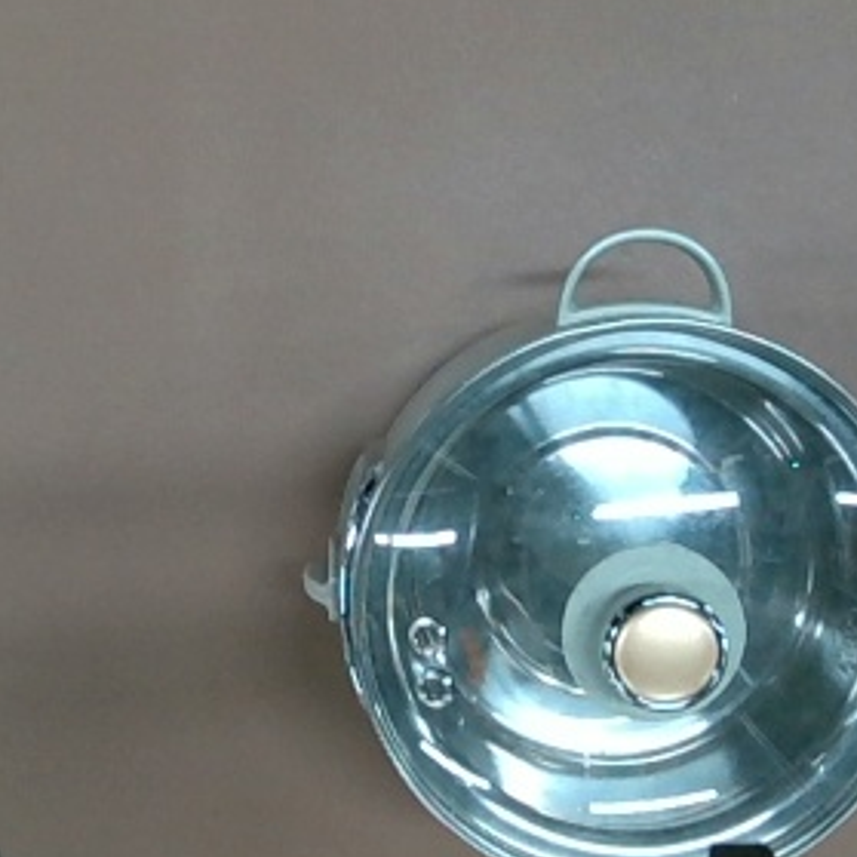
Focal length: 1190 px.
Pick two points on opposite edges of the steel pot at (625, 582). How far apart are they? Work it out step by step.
Real span ≈ 24.4 cm
Opposite edges: (429, 807), (844, 392)
Apparent span = √((844 - 429)² + (807 - 392)²) = 587 px
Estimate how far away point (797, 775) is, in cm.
52.3
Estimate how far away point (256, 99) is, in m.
0.591
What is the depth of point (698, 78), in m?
0.586
